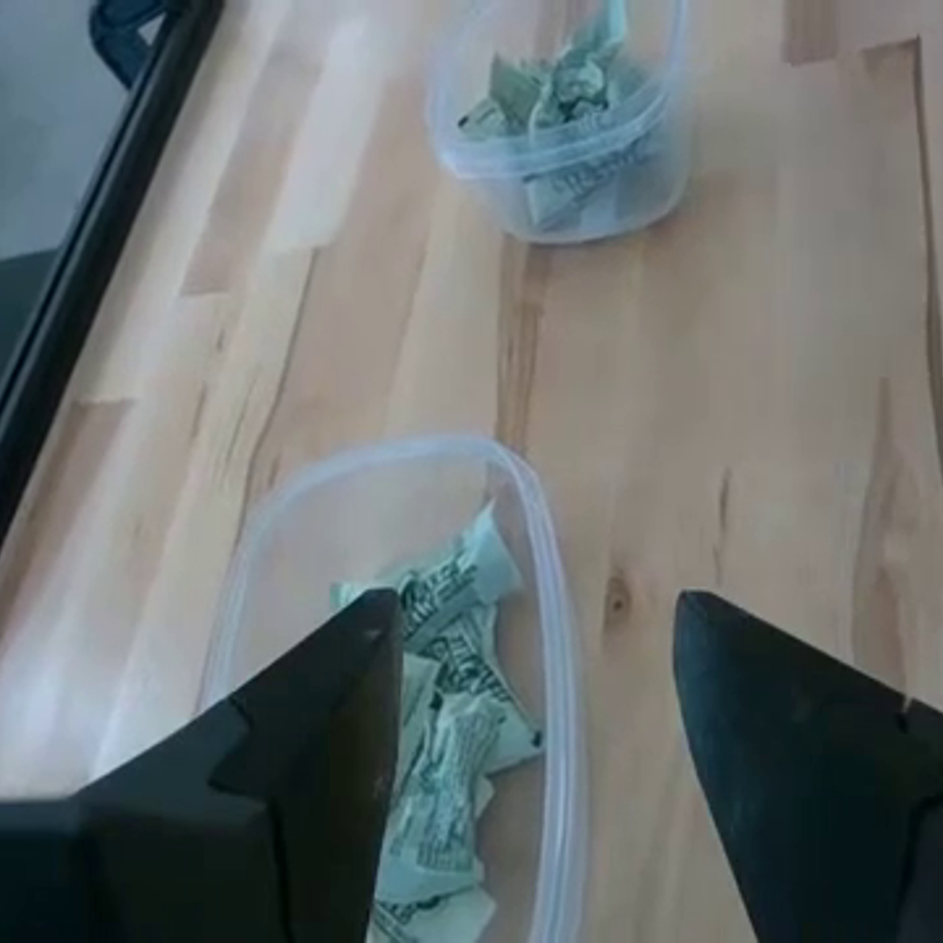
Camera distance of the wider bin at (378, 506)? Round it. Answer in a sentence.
The wider bin at (378, 506) is at a depth of 29 centimeters.

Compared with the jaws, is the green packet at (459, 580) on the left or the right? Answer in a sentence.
Aligning the TCP with the green packet at (459, 580) requires a shift to the left.

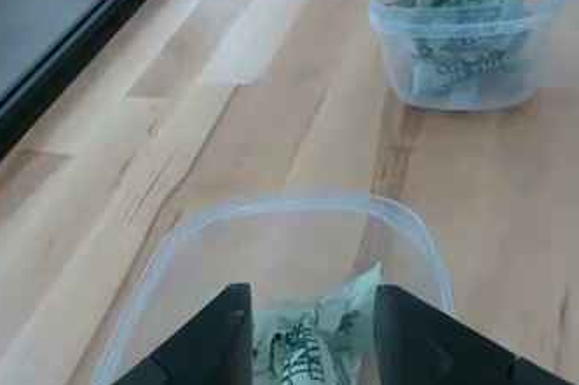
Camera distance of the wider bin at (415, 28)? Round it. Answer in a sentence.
The wider bin at (415, 28) is at a depth of 23 centimeters.

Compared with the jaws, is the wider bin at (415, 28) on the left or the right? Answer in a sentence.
Aligning the TCP with the wider bin at (415, 28) requires a shift to the right.

